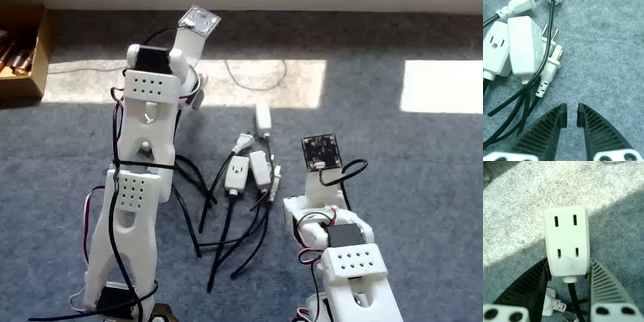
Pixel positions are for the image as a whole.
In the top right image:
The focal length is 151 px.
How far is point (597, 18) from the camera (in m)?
0.17
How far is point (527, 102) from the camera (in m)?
0.14
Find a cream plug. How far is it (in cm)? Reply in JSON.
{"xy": [550, 68], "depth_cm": 15.0}
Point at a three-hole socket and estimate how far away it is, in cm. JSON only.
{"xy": [493, 50], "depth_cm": 14.6}
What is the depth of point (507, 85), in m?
0.16
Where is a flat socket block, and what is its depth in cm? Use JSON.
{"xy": [523, 47], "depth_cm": 13.3}
